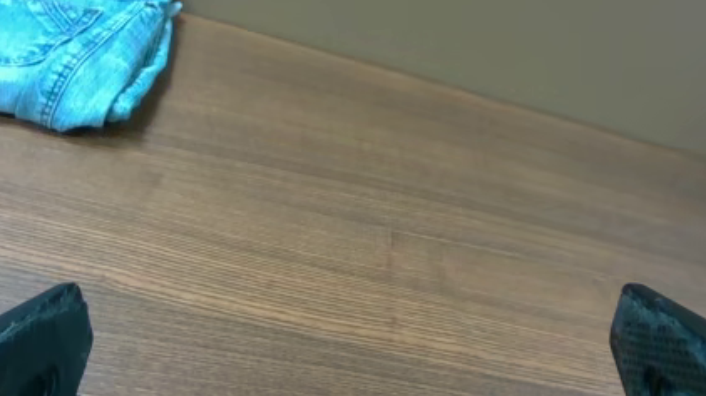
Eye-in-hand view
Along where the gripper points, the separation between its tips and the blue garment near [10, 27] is 34 cm.
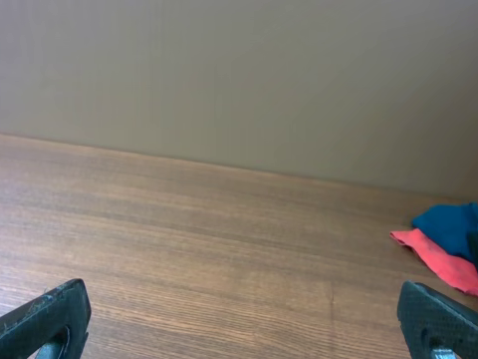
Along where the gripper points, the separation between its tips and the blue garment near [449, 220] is 31 cm.
